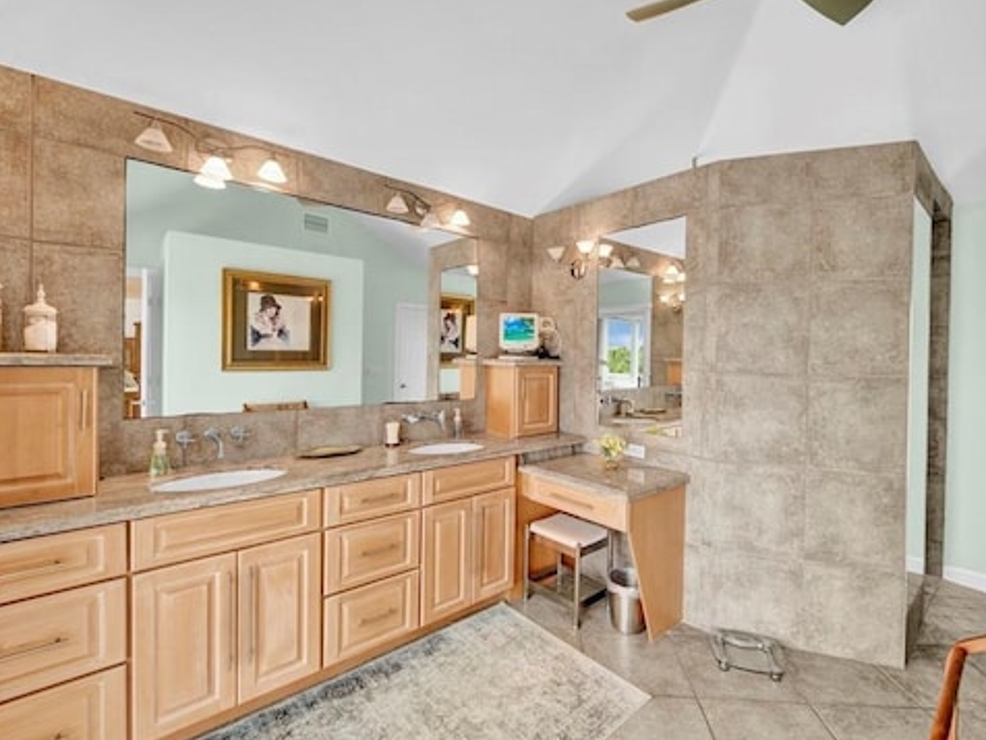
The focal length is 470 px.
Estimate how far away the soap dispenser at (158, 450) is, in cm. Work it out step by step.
Endpoints: (159, 428), (159, 478)
True size ≈ 21.2 cm
Size in the image = 478 - 428 = 50 px
Depth = focal length × true size / size in the image = 470 × 21.2 / 50 = 199.3 cm
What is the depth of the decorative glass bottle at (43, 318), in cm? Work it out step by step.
Endpoints: (39, 283), (39, 351)
True size ≈ 25.1 cm
Size in the image = 351 - 283 = 68 px
Depth = focal length × true size / size in the image = 470 × 25.1 / 68 = 173.5 cm
